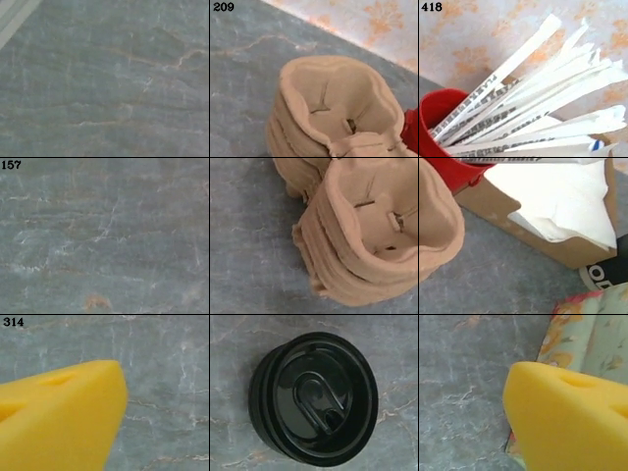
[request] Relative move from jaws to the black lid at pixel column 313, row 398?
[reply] left: 0.0 cm, down: 17.3 cm, forward: 14.7 cm
